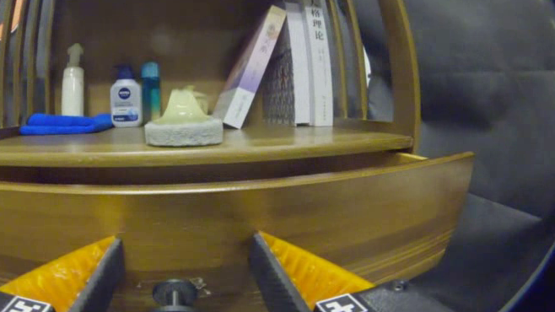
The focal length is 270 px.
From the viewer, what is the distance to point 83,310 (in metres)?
0.063

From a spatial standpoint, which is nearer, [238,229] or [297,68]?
[238,229]

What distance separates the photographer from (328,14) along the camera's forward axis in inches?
15.85

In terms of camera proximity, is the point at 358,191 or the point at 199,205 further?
the point at 358,191

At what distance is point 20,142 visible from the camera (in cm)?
22.3

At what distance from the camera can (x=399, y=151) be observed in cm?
29.4

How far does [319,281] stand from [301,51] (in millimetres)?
401

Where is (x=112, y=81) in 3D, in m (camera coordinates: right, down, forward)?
(-0.325, -0.174, 0.454)

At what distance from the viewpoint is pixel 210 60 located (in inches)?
20.51

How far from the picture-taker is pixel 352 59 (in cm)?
39.9

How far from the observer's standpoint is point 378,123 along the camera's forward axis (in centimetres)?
34.6

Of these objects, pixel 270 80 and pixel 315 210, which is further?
pixel 270 80

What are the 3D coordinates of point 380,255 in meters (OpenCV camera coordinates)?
(0.093, 0.093, 0.199)

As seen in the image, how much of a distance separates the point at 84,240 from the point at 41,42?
521 millimetres

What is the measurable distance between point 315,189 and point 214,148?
0.316ft

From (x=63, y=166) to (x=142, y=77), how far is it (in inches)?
13.62

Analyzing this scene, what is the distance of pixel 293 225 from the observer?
6.28 inches

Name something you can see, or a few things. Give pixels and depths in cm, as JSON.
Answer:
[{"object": "white pump bottle", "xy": [72, 85], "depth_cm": 38.3}, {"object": "folded blue cloth", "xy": [66, 123], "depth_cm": 32.2}, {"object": "grey stone-like block", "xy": [184, 133], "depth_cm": 21.8}, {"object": "teal bottle", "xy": [151, 87], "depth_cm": 45.9}, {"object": "counter", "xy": [314, 142], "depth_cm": 25.6}, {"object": "drawer", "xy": [180, 220], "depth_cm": 13.4}]
